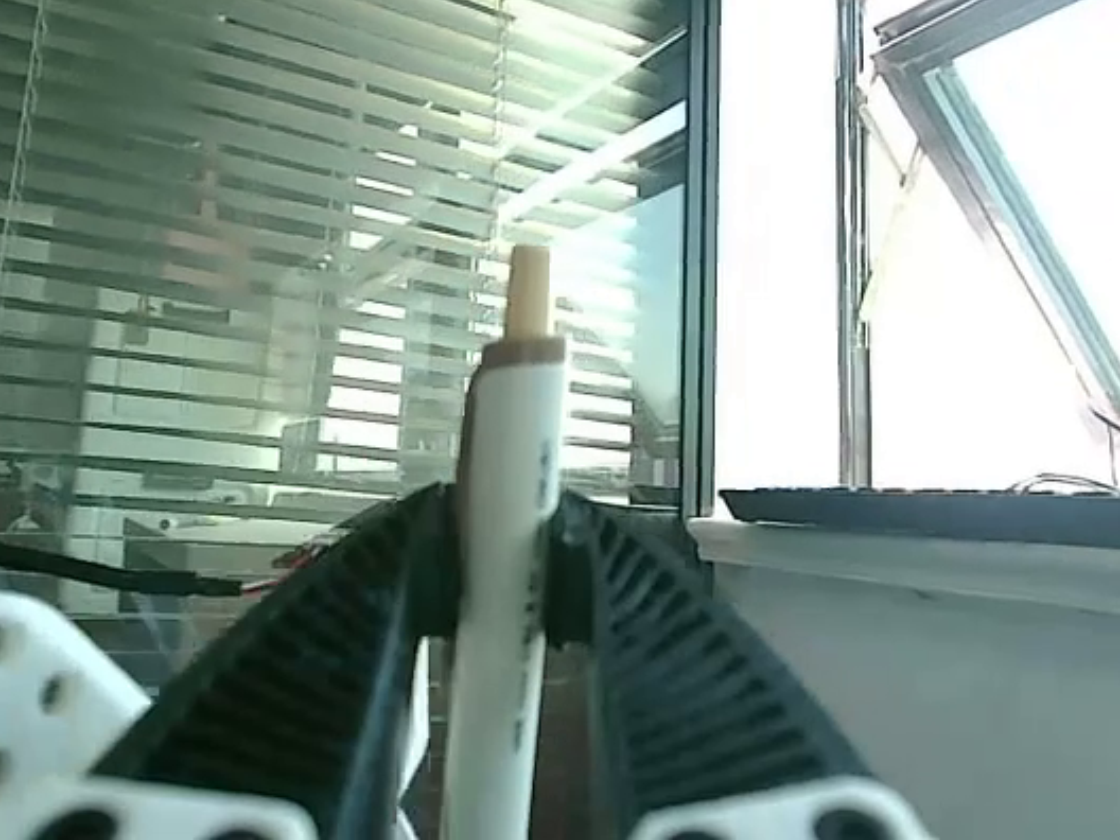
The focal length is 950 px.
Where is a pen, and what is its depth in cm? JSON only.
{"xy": [508, 438], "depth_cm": 11.7}
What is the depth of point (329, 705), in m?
0.087
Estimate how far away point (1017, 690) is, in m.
0.504
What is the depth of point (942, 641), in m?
0.545
